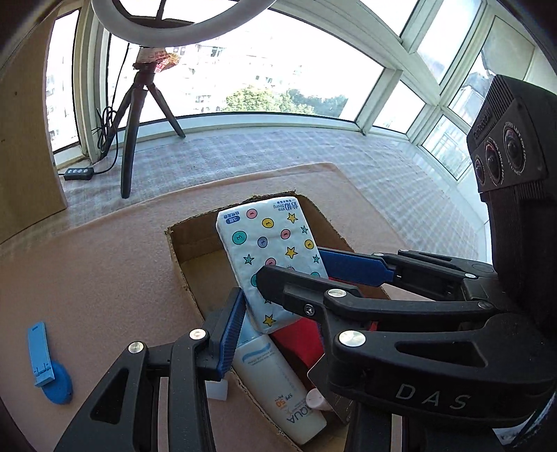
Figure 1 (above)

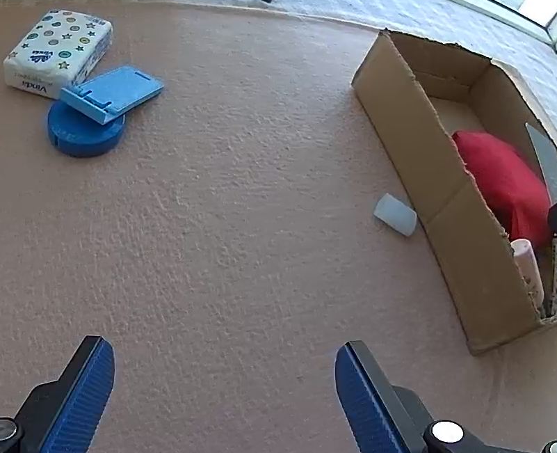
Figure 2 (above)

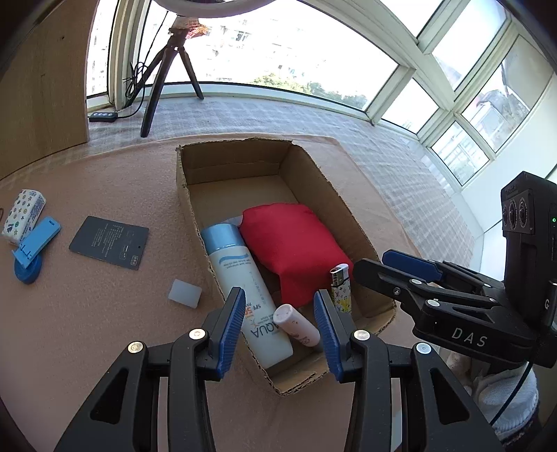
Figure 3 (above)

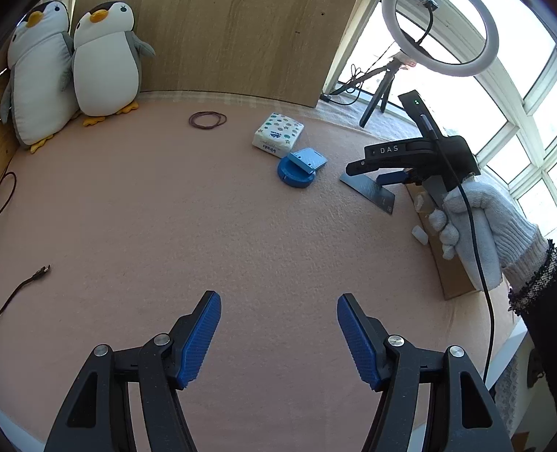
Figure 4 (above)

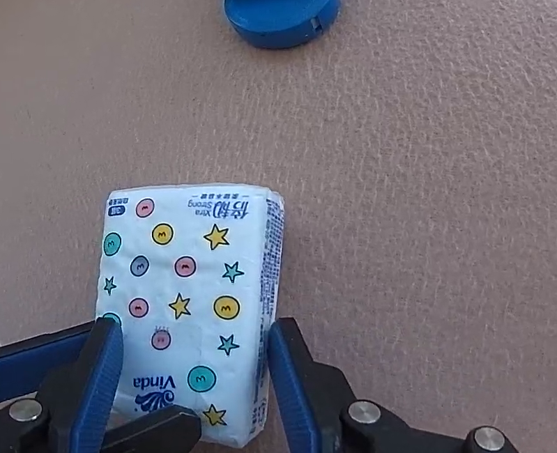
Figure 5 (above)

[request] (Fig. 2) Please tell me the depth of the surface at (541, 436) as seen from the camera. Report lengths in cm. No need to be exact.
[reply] approx. 25 cm
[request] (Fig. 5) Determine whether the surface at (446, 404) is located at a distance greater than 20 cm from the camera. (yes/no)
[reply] no
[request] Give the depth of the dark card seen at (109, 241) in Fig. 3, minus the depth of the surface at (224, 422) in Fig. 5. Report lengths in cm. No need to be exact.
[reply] 7 cm
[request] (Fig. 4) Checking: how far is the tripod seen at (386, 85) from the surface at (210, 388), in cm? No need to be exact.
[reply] approx. 60 cm
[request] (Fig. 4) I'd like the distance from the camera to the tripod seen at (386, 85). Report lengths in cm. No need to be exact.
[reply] approx. 39 cm
